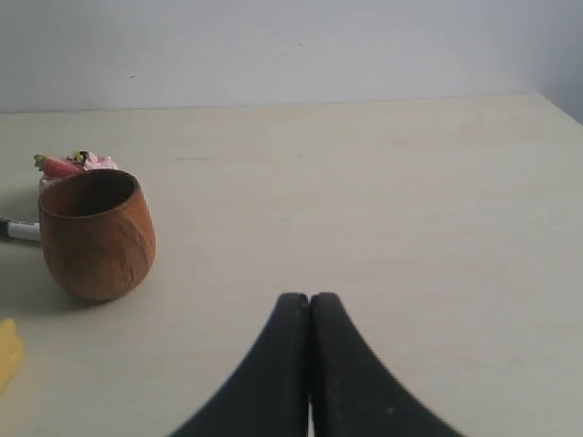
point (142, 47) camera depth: 63 cm.
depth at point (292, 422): 7 cm.
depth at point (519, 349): 35 cm.
